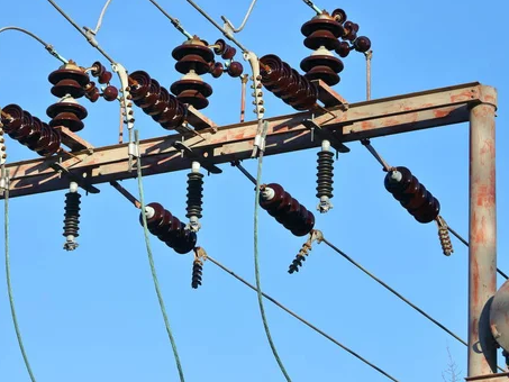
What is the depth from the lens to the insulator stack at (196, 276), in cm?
1842.2
